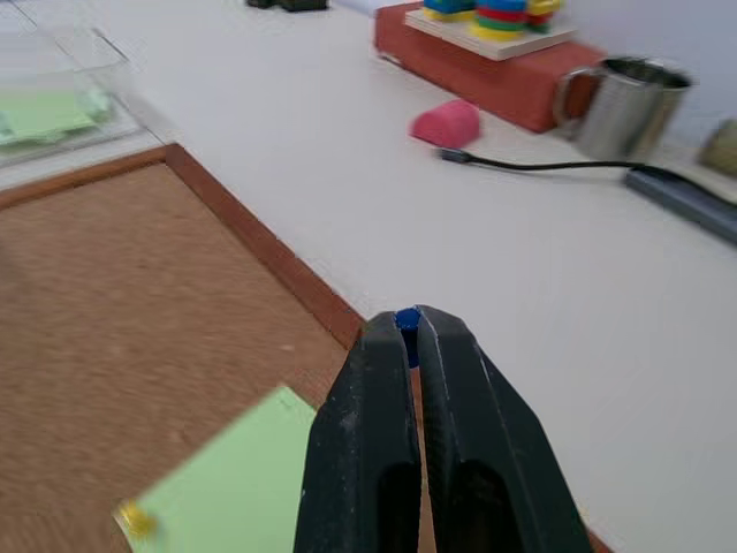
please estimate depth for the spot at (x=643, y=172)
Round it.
36 centimetres

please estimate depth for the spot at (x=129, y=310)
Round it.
22 centimetres

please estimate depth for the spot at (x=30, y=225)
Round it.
26 centimetres

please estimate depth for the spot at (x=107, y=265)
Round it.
24 centimetres

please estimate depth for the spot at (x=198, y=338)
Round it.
21 centimetres

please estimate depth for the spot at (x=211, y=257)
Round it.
25 centimetres

